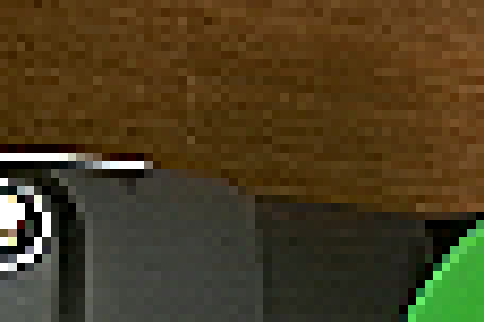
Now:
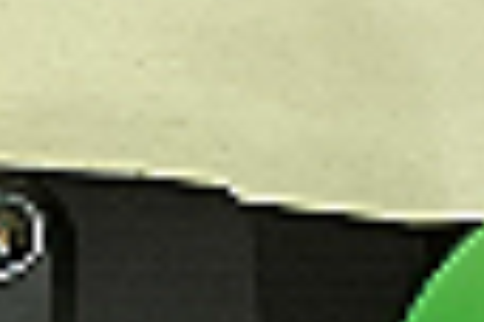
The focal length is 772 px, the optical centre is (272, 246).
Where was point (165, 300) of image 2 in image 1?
[172, 293]
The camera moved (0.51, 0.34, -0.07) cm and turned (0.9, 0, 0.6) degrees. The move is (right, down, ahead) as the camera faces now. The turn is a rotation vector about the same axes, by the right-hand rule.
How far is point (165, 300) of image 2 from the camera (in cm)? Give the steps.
Match in image 1: (172, 293)
Lens distortion: small
Corrected for the turn = (172, 293) rotated by (-0.9, 0, -0.6) degrees = (172, 306)
Disparity in x = 172 - 165 = 7 px, too small to triangulate
Depth ≈ 50.2 cm
